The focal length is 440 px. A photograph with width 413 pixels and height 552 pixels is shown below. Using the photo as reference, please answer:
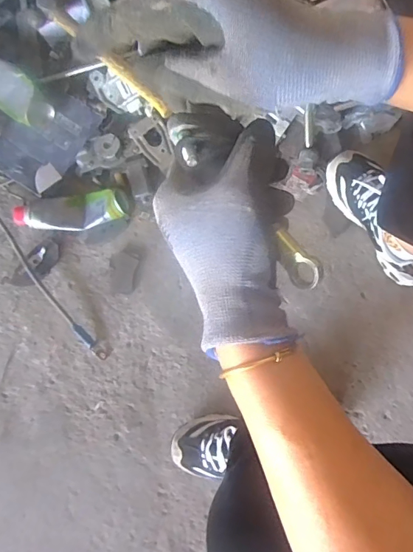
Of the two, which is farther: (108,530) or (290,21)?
(108,530)

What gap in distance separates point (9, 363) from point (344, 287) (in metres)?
0.627

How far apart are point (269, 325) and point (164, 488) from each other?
646 millimetres

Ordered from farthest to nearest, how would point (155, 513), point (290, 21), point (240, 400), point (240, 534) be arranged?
1. point (155, 513)
2. point (240, 534)
3. point (240, 400)
4. point (290, 21)

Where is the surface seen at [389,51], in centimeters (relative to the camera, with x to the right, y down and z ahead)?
(9.6, -11.8, 22.2)

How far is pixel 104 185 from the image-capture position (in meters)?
0.843

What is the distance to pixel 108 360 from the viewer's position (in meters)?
0.818

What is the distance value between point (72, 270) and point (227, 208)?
0.668 m

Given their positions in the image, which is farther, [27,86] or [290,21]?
[27,86]

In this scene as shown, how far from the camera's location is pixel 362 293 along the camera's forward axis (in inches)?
31.12

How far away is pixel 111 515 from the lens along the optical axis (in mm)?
779

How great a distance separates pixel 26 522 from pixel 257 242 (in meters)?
0.776

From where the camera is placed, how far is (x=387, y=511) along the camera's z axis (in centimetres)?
22.7

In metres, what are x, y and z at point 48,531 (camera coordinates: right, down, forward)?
(-0.266, 0.433, 0.781)

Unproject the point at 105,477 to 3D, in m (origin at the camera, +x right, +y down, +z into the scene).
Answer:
(-0.172, 0.349, 0.788)

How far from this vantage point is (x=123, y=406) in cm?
80.6

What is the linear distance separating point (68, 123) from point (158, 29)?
0.647 m

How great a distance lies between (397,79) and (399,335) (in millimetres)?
629

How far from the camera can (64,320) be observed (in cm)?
83.2

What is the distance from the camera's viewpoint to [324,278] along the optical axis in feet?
2.619

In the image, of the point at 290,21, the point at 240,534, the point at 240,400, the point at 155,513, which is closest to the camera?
the point at 290,21

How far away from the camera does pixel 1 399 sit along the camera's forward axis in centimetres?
82.7

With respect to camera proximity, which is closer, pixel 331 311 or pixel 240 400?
pixel 240 400
